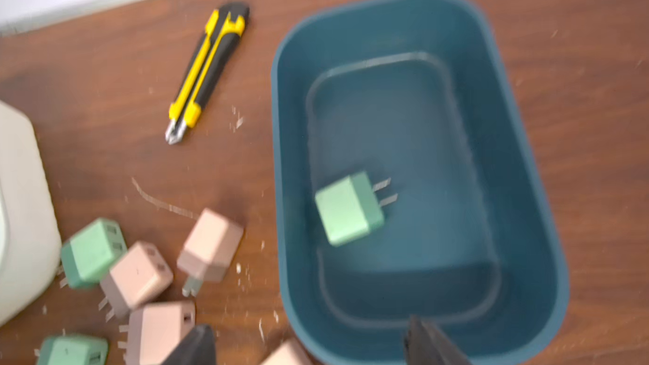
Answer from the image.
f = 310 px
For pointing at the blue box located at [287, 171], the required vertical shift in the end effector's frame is down.
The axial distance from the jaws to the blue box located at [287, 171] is 14.8 centimeters.
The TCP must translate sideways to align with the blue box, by 1.1 centimeters left.
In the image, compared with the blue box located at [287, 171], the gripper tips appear lower.
